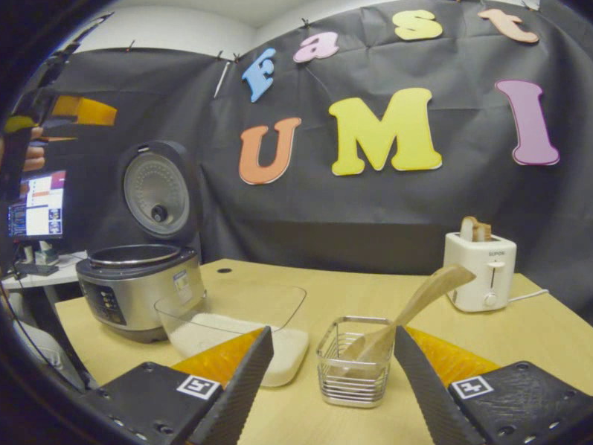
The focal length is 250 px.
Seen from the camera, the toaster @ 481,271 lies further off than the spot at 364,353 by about 159 millimetres.
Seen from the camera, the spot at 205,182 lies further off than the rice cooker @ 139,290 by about 910 millimetres.
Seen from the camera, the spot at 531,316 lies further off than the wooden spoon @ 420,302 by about 90 millimetres.
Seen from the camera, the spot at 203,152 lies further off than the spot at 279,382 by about 1053 millimetres.
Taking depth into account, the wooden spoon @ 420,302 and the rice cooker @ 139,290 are 398 millimetres apart.
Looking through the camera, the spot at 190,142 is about 1262 millimetres away.
